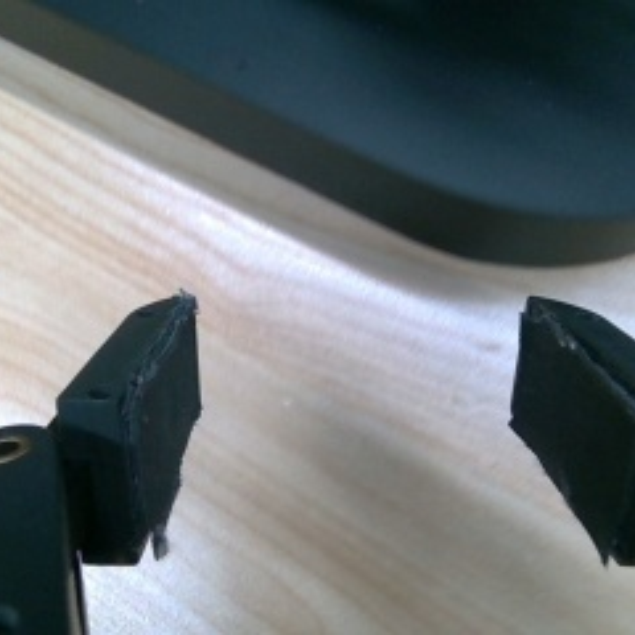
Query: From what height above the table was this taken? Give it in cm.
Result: Around 14.2 cm.
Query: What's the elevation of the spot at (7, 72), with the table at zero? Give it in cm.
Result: Around 0.0 cm.
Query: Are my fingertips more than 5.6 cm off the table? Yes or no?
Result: No.
